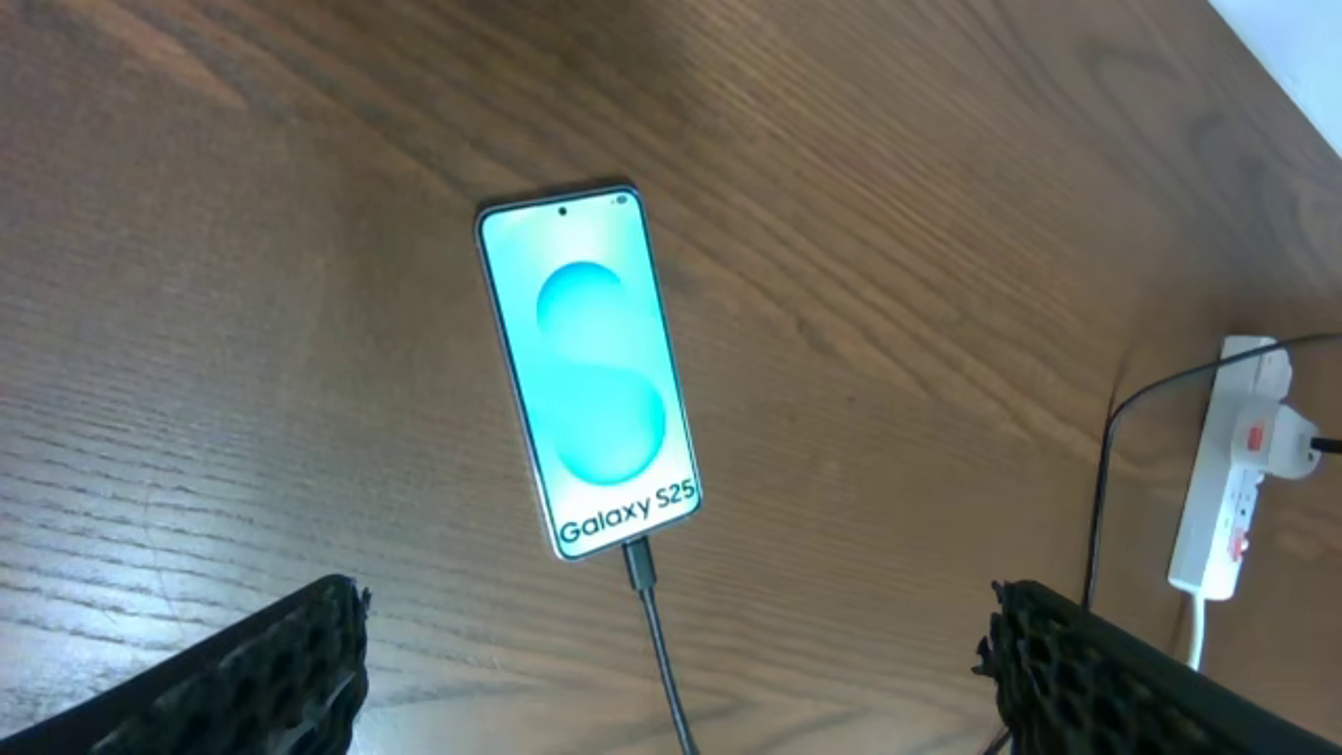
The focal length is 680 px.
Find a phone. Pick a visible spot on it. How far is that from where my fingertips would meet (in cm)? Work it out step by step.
Where the fingertips would meet: at (670, 619), depth ≈ 9.5 cm
Phone: at (567, 248), depth ≈ 27.4 cm
Forward = object depth − fingertip depth = 27.4 − 9.5 = 17.9 cm
Right of the fingertips ≈ -4.3 cm
Down from the fingertips ≈ -8.6 cm
Straight-line distance = √(forward² + right² + down²) = √(17.9² + (-4.3)² + (-8.6)²) = 20.3 cm
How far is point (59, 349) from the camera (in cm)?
20.8
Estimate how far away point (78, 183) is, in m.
0.207
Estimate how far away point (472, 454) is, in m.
0.270
